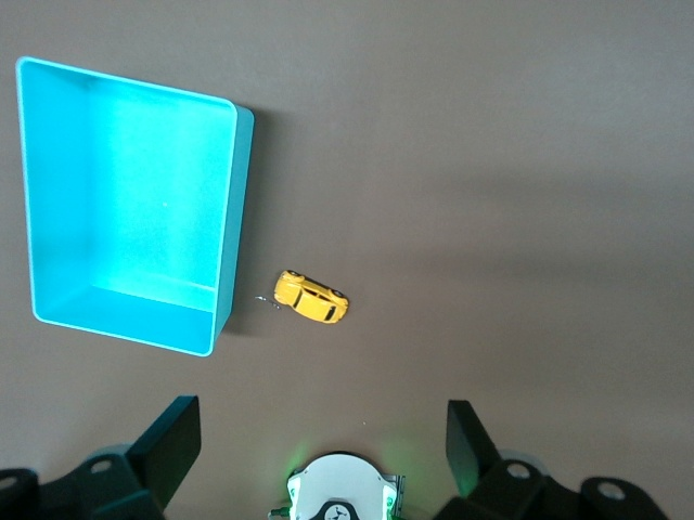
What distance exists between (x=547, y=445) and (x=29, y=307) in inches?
33.98

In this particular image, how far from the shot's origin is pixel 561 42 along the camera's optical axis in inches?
19.54

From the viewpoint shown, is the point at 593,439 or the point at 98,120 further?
the point at 593,439

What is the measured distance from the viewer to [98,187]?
0.58 m

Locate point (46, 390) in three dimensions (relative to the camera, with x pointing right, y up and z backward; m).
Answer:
(-0.521, -0.216, -0.712)

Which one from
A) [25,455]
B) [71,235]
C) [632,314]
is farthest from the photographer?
[25,455]

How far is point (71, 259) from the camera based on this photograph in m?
0.56

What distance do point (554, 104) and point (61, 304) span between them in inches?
27.49

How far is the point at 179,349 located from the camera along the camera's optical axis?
0.53 metres

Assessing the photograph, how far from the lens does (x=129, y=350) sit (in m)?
0.68

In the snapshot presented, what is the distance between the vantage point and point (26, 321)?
0.67 metres

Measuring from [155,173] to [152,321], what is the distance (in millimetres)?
204

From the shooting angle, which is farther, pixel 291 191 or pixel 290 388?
pixel 290 388

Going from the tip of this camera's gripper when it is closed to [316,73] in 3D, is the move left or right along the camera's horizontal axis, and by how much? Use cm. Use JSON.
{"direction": "left", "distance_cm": 3.3}

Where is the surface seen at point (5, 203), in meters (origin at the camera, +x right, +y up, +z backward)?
(-0.502, 0.090, -0.607)

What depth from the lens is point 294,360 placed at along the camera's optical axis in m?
0.66

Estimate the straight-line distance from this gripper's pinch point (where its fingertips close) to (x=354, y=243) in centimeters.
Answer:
44.0

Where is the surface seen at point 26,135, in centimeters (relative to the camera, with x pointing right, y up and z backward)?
(-36.2, 14.4, -46.6)

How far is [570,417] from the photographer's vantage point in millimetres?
663

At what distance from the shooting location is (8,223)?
0.62 m

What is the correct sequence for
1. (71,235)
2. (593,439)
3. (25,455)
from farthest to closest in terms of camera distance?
1. (25,455)
2. (593,439)
3. (71,235)

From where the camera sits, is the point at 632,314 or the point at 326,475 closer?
the point at 632,314

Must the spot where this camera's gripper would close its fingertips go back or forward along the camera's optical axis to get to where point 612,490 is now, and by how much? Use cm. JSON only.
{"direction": "back", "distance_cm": 6.9}

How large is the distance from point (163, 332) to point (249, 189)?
8.84 inches

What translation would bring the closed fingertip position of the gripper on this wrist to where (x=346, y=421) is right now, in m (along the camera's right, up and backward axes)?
(0.004, -0.198, -0.529)

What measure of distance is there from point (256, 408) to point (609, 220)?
602mm

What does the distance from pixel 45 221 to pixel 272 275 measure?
29.1 centimetres
